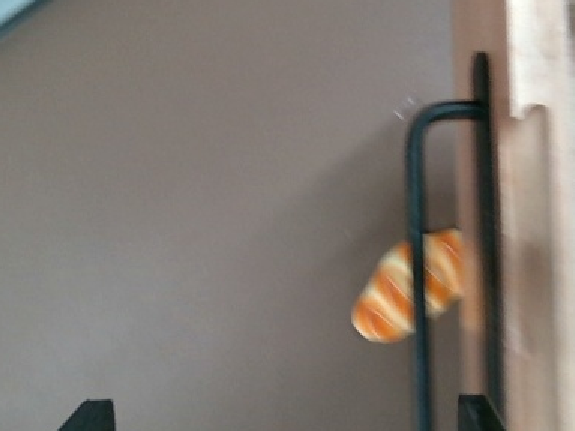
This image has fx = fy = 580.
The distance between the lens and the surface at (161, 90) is 524 millimetres.
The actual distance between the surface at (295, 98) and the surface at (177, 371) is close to 261 millimetres.
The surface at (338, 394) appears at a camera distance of 502 millimetres.
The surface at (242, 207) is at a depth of 513 millimetres.
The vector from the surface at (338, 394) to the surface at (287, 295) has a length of 95 millimetres.
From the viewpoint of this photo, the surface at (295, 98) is 506 millimetres away.
